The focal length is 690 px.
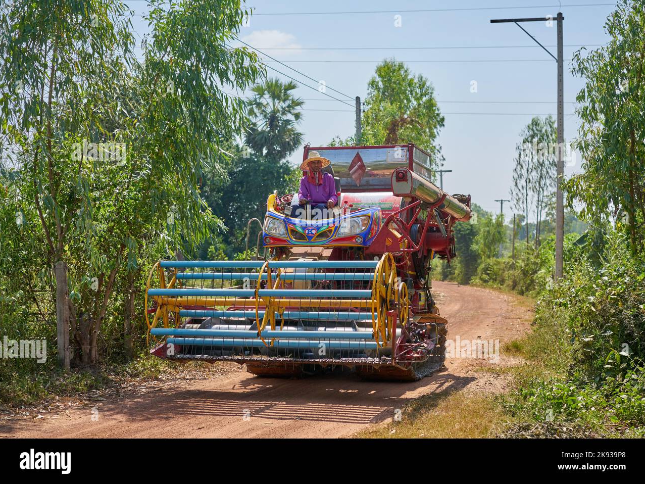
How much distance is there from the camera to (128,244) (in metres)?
10.8

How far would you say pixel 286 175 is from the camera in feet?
136

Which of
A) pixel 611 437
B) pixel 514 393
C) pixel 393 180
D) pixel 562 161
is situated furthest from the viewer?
pixel 562 161

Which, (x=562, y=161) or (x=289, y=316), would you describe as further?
(x=562, y=161)

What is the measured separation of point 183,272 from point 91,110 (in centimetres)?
286

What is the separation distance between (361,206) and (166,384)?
452 centimetres

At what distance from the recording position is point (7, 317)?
32.2 feet

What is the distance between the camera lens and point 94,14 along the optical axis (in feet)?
34.4

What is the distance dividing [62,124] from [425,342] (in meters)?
6.32

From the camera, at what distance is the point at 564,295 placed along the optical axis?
13.1 meters

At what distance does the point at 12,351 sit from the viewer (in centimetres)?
980

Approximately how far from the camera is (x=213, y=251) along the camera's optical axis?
79.9 ft

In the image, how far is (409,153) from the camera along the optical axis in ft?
43.5

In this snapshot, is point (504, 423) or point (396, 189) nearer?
point (504, 423)

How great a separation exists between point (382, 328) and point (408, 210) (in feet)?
12.4

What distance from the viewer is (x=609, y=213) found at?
13.0 m

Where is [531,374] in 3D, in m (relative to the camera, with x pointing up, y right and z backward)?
(-2.09, 3.31, -10.86)

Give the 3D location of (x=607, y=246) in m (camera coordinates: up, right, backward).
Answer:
(-0.09, 5.58, -13.46)

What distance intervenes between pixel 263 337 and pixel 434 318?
453 centimetres

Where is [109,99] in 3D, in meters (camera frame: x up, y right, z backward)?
(2.24, -3.36, -10.84)

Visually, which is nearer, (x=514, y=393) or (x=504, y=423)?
(x=504, y=423)

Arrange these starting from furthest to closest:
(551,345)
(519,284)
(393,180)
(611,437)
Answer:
(519,284) > (551,345) > (393,180) > (611,437)

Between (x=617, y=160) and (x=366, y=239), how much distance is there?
474cm
